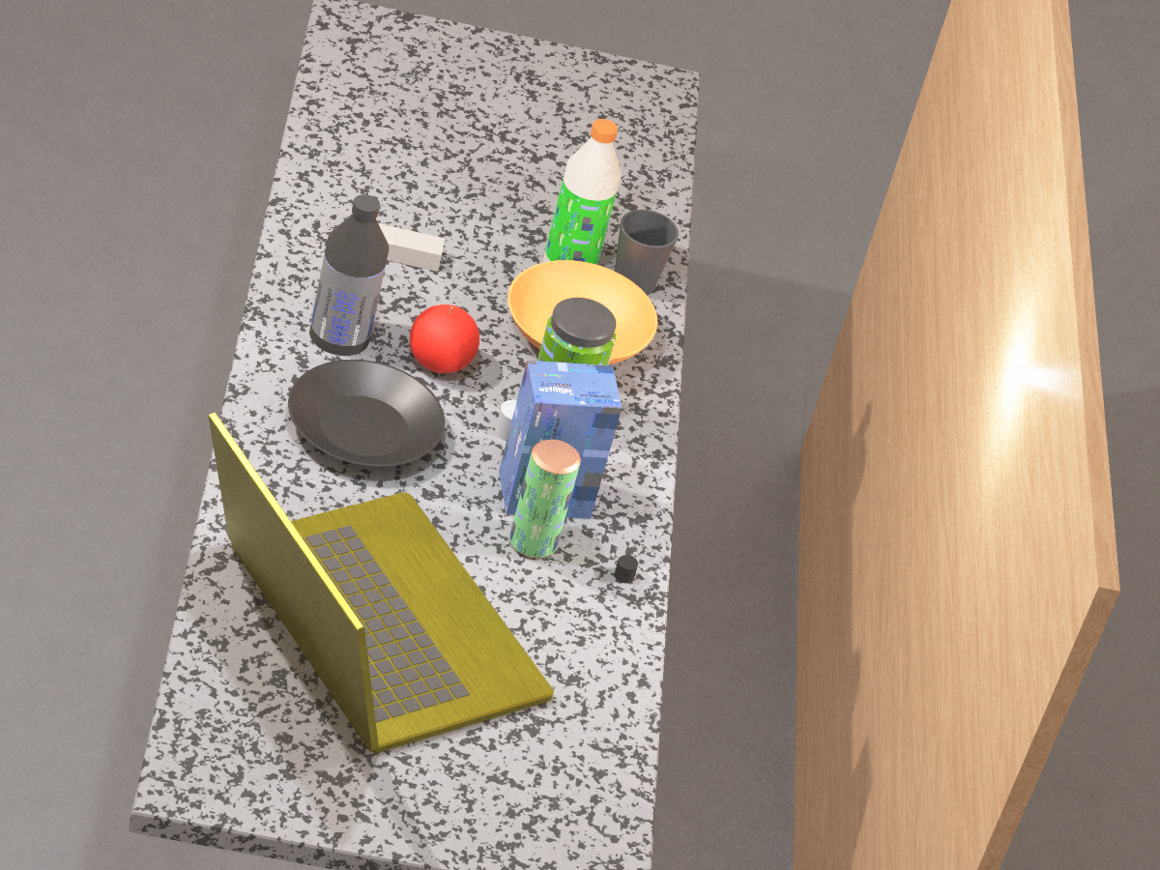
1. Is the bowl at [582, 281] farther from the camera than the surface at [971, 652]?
Yep.
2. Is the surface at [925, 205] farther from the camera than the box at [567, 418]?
Yep.
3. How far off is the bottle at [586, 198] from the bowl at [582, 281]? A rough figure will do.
I get 0.1 m.
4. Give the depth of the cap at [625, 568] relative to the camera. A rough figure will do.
Roughly 3.6 m.
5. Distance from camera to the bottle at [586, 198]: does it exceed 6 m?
Nope.
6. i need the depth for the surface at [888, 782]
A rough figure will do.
3.7 m.
